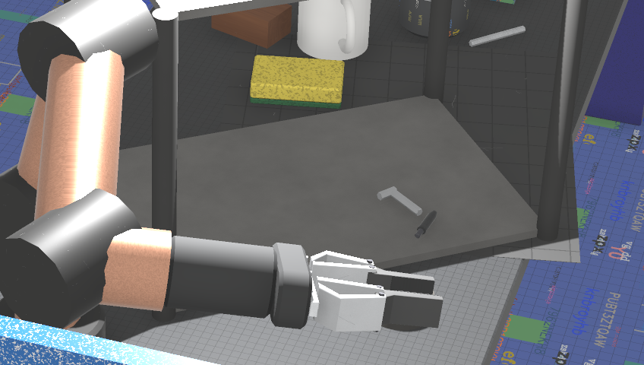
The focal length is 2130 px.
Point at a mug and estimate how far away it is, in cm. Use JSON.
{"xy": [333, 28], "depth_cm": 234.6}
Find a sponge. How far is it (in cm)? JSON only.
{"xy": [297, 81], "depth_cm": 227.8}
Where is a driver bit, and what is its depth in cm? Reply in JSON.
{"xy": [497, 36], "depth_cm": 242.1}
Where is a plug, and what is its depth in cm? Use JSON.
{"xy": [426, 223], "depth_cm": 207.9}
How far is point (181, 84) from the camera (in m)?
2.311
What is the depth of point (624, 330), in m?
3.243
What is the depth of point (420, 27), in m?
2.409
